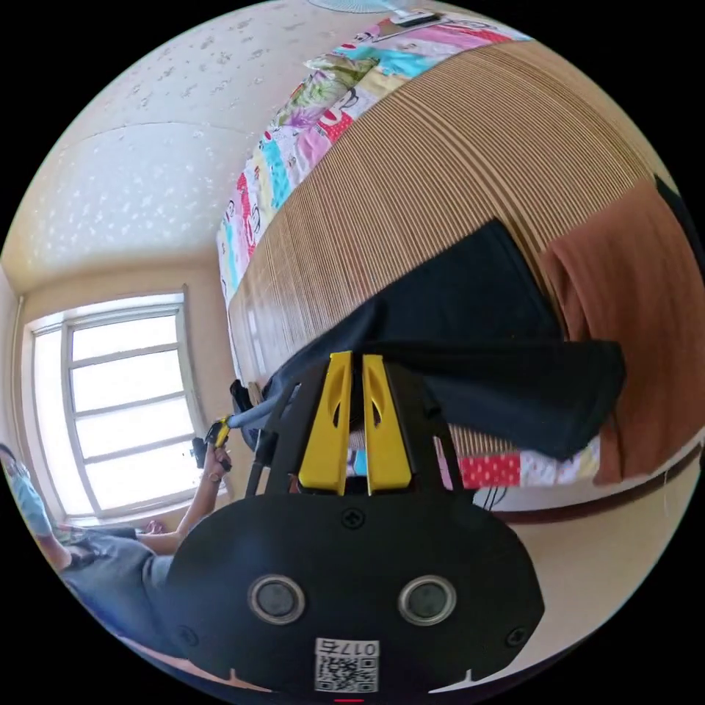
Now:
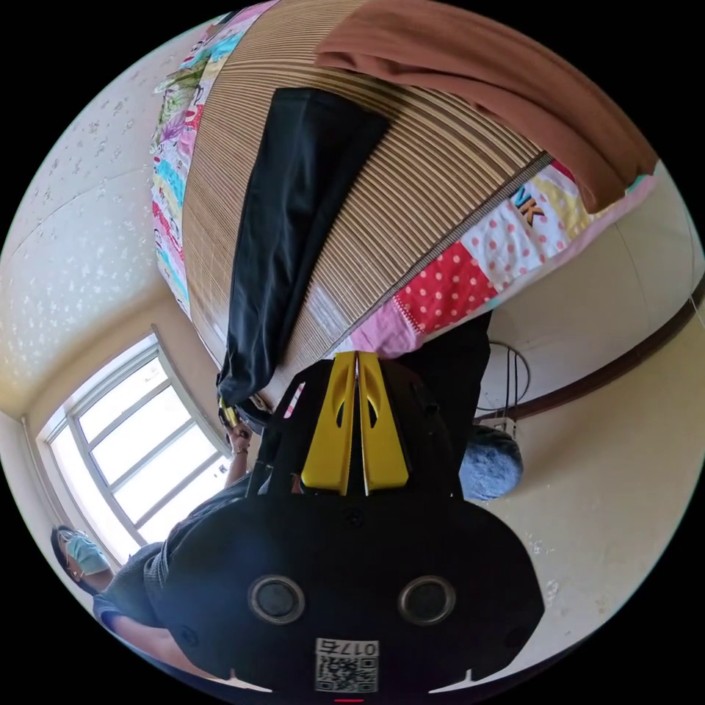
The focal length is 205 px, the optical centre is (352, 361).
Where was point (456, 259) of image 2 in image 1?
[511, 463]
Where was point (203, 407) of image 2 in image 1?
[198, 387]
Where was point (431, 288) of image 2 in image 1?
[485, 469]
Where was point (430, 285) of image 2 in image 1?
[486, 468]
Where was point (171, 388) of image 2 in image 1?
[176, 352]
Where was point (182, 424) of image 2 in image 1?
[172, 393]
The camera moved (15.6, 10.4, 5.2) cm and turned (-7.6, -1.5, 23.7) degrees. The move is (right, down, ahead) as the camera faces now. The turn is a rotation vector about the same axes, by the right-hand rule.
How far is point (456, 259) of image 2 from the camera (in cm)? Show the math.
Match in image 1: (511, 463)
Lens distortion: too large to triangulate
Estimated depth: about 16.0 cm
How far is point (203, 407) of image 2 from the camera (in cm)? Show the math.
Match in image 1: (198, 387)
Lens distortion: too large to triangulate
Estimated depth: about 131.5 cm
